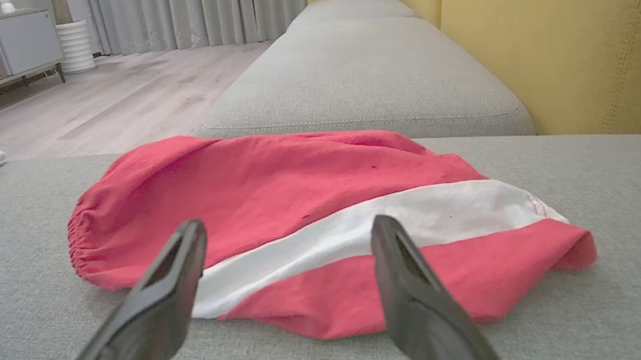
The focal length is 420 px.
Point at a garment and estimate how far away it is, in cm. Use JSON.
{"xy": [287, 194], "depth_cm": 25.8}
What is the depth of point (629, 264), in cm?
24.0
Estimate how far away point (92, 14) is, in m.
3.745
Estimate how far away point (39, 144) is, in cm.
178.7
